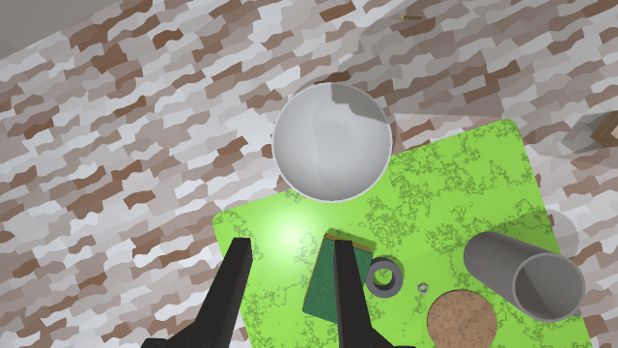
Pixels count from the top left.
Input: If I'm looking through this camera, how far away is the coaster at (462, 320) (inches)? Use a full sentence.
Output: The distance between the camera and the coaster at (462, 320) comes out to 16.1 inches.
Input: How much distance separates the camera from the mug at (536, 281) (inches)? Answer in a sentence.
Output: The distance from the camera to the mug at (536, 281) is 14.1 inches.
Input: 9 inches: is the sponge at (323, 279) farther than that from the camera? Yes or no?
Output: yes
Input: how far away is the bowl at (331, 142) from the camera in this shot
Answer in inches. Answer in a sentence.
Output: From the lens, the bowl at (331, 142) is about 16.5 inches away.
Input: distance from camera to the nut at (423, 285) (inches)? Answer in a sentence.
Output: The nut at (423, 285) lies at roughly 16.1 inches from the camera.
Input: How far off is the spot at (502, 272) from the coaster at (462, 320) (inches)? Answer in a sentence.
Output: In the real scene, the coaster at (462, 320) and the spot at (502, 272) are separated by 5.2 inches, point to point.
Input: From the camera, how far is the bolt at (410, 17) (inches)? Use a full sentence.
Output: The distance between the camera and the bolt at (410, 17) comes out to 16.2 inches.
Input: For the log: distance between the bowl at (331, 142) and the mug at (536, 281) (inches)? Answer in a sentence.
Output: The actual distance between the bowl at (331, 142) and the mug at (536, 281) is close to 12.7 inches.
